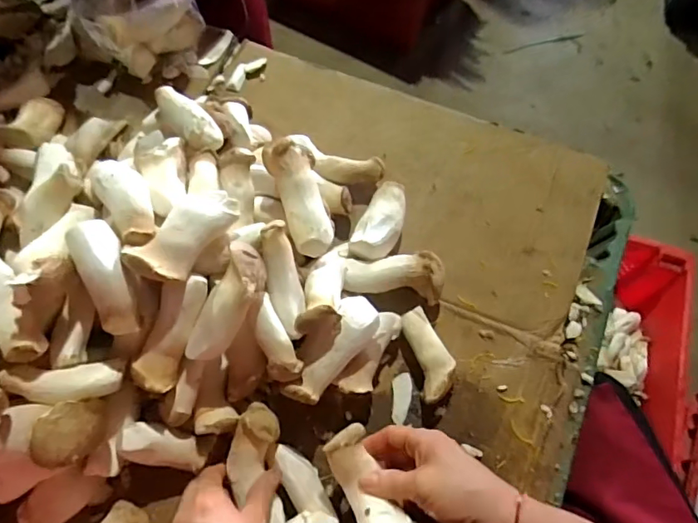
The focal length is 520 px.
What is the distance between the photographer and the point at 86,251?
40.8 cm

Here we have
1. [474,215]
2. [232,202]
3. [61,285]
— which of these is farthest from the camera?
[474,215]

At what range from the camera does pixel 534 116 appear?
171.5 centimetres

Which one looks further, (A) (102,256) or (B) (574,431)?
(B) (574,431)

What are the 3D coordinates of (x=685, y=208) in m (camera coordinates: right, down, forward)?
(0.998, -0.156, 1.529)

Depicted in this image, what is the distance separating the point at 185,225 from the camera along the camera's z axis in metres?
0.429

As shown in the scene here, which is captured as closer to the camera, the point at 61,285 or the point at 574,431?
the point at 61,285

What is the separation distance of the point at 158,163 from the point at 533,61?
63.10 inches

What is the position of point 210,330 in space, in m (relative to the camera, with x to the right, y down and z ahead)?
(-0.114, 0.057, 0.427)

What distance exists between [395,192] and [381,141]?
9.7 centimetres

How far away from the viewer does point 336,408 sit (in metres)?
0.502

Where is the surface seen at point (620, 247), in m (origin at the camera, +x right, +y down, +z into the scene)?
(0.313, -0.016, 0.595)

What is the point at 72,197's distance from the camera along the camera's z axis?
481mm

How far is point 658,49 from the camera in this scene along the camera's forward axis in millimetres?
1709

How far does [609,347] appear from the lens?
1.186 metres

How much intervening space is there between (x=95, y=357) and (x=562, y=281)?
0.468m

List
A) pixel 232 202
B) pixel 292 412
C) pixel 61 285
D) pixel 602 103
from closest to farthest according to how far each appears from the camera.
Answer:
1. pixel 61 285
2. pixel 232 202
3. pixel 292 412
4. pixel 602 103

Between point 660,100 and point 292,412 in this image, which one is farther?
point 660,100

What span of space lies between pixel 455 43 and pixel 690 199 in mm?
902

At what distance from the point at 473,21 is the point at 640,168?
0.783 meters

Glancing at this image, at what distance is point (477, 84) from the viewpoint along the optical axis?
166.2cm

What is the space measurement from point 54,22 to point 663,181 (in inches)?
63.58

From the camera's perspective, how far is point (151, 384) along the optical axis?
43.1cm
